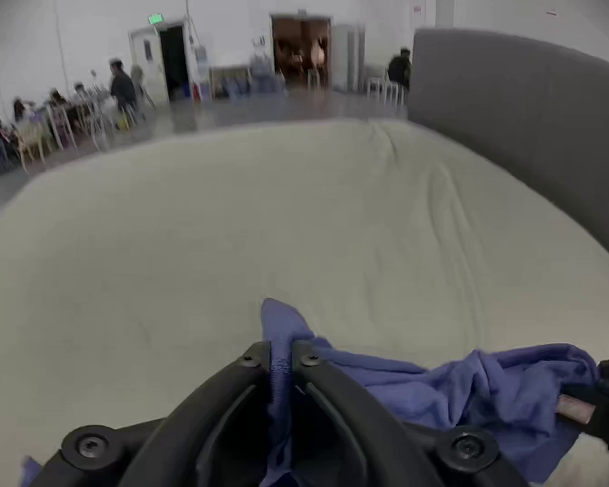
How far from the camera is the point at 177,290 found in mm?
344

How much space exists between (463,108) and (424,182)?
0.558m

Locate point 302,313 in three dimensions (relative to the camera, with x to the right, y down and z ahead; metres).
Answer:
(-0.001, 0.092, 0.328)

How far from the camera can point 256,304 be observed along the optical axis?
337 millimetres

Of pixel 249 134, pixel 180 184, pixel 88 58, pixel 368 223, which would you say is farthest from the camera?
pixel 88 58

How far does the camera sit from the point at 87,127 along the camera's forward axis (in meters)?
3.421

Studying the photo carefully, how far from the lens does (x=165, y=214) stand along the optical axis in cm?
49.6

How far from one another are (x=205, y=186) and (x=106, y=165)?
0.561 m

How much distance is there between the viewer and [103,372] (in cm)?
22.9

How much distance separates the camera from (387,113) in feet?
12.870

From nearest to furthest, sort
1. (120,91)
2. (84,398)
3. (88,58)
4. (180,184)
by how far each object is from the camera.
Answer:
(84,398) → (180,184) → (120,91) → (88,58)

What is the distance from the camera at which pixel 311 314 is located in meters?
0.328

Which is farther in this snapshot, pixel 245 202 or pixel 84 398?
pixel 245 202

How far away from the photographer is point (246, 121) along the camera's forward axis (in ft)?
10.846

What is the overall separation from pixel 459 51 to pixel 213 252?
45.80 inches

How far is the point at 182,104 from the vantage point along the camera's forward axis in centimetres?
494.2

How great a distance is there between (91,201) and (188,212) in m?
0.361

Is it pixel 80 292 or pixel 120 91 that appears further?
pixel 120 91

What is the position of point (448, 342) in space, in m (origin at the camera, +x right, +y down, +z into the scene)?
(0.191, 0.129, 0.291)

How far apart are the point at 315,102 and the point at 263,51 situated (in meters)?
2.448

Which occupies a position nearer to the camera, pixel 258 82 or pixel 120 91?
pixel 120 91

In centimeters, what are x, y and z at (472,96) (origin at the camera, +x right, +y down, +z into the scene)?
(68.7, -56.3, 77.3)

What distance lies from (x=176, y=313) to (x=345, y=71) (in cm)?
672.0
